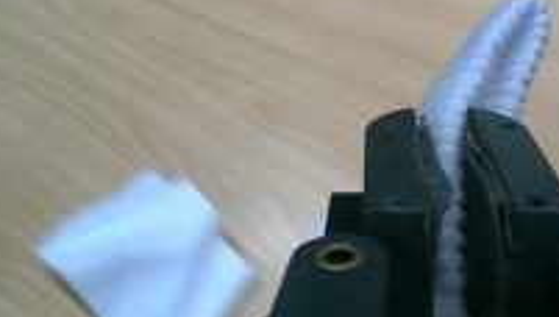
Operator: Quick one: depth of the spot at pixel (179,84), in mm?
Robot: 447 mm.
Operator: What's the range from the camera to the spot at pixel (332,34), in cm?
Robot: 42.9 cm.
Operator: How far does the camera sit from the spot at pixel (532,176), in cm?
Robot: 7.9 cm.
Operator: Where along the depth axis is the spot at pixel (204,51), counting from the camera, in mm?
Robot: 458 mm.
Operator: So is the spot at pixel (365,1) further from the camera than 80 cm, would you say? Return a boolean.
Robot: False
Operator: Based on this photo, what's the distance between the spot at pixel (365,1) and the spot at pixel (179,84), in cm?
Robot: 14.7 cm.
